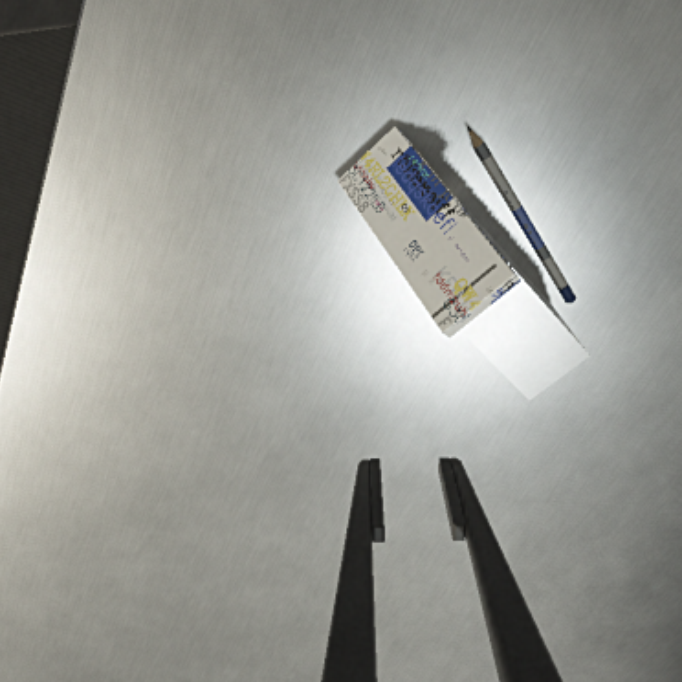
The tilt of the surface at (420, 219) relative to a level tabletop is 53°.
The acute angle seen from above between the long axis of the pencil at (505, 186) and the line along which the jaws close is 56°.
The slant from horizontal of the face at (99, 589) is 0°.
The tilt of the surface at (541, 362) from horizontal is 0°.
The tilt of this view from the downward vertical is 29°.
